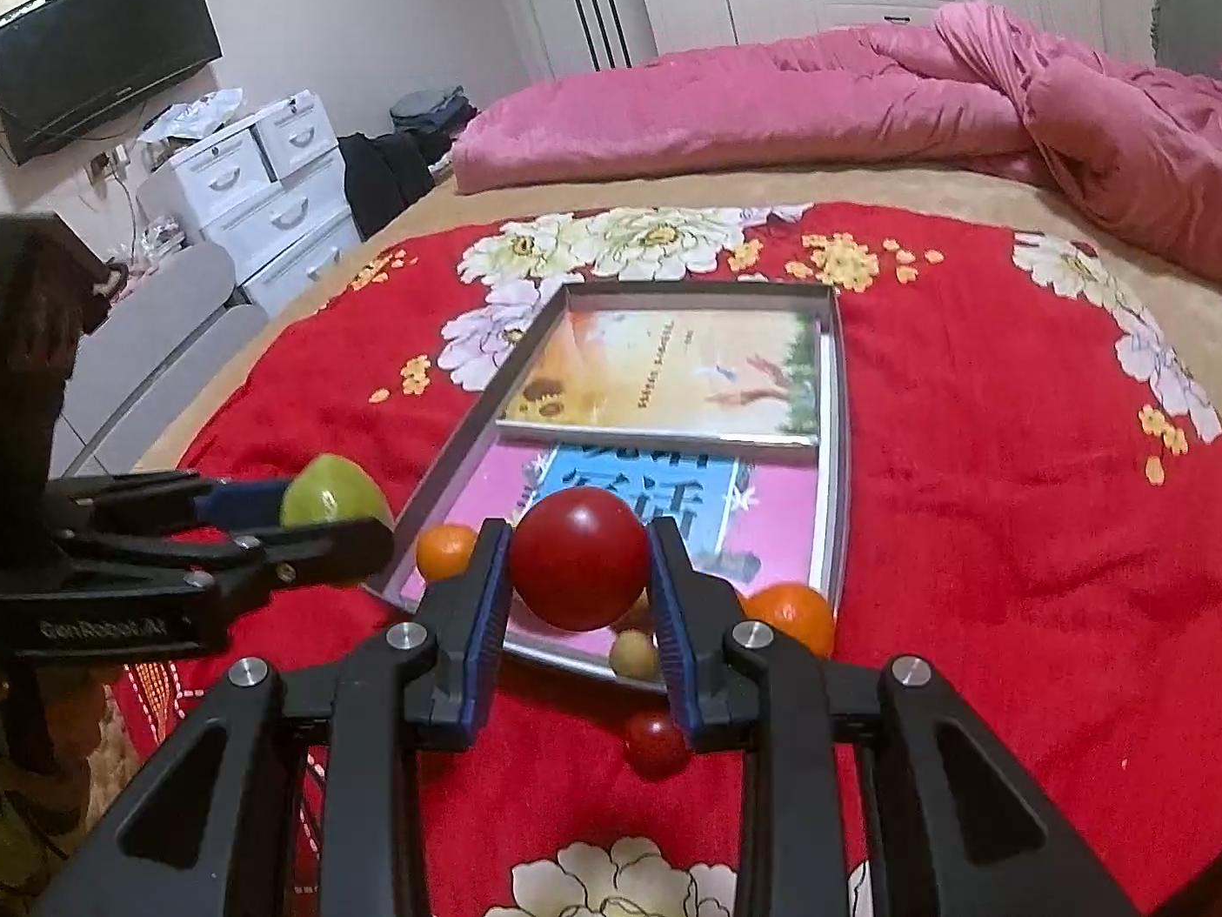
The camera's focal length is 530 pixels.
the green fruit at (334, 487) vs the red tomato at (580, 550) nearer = the red tomato
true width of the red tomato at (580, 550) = 1.2 inches
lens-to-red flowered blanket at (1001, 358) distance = 11.1 inches
